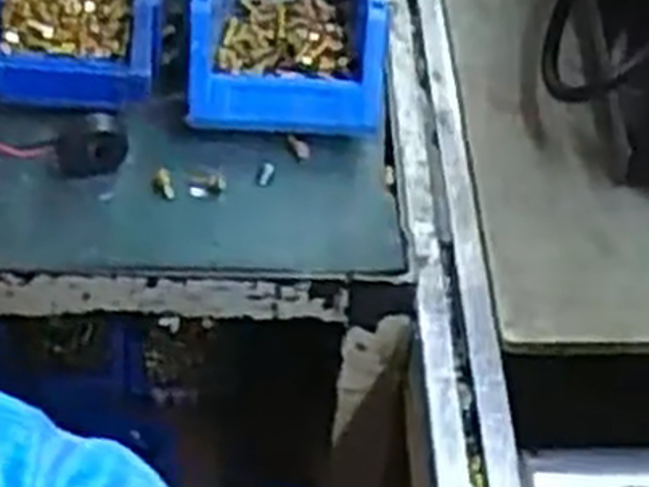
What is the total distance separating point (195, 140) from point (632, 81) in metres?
0.251

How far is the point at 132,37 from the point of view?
2.196 feet

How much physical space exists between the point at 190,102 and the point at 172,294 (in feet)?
0.390

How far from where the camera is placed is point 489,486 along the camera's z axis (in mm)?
588

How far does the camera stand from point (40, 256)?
0.618 metres

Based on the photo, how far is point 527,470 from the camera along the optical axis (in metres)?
0.608

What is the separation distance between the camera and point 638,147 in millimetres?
708

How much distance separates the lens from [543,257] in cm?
66.4

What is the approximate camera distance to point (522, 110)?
0.748m

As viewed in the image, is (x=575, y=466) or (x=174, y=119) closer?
(x=575, y=466)

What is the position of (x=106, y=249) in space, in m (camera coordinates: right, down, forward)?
(-0.114, 0.003, 0.630)

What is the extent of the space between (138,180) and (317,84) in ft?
0.374

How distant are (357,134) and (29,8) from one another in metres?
0.200

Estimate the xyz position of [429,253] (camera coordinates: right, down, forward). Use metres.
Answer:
(0.059, 0.005, 0.673)

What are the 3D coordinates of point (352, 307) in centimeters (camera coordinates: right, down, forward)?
(1.5, 3.4, 64.0)

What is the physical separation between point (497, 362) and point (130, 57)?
0.260 metres

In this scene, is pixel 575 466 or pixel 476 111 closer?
pixel 575 466

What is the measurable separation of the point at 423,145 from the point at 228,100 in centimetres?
12.9

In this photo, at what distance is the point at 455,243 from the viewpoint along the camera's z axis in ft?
2.238

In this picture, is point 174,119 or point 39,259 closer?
point 39,259

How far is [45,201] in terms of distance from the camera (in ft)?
2.147
